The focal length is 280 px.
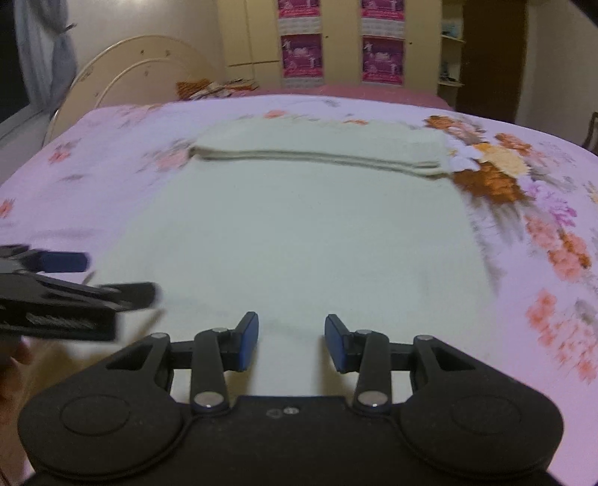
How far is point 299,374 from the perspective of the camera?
0.509 feet

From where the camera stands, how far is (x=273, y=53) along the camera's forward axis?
2.055 meters

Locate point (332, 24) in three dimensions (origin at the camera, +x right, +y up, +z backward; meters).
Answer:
(0.327, 2.000, -1.755)

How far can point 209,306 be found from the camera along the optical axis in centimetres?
19.6

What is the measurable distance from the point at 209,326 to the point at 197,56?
238.2 centimetres

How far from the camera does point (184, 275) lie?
220 millimetres

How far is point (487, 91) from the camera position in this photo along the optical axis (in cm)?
200.2

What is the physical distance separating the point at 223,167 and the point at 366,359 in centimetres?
33.4

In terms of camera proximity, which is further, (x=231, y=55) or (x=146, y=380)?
(x=231, y=55)

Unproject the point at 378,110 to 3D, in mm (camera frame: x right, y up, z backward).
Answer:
(181, 313, -516)

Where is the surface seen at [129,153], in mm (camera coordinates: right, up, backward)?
(-324, 202, -453)

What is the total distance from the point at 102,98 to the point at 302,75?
69.45 inches

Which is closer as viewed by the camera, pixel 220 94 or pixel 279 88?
pixel 220 94

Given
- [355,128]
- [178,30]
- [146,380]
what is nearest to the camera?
[146,380]

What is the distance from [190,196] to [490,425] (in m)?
0.335

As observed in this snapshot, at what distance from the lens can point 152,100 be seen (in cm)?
145.3

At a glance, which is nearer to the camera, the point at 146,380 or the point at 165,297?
the point at 146,380

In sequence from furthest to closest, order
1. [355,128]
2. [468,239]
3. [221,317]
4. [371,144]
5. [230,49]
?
[230,49]
[355,128]
[371,144]
[468,239]
[221,317]

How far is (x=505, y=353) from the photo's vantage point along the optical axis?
0.472 ft

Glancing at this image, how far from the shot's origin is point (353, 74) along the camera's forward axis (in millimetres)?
2065

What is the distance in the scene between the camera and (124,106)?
27.08 inches

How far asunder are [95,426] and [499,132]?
2.269ft

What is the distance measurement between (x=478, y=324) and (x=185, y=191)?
336 millimetres
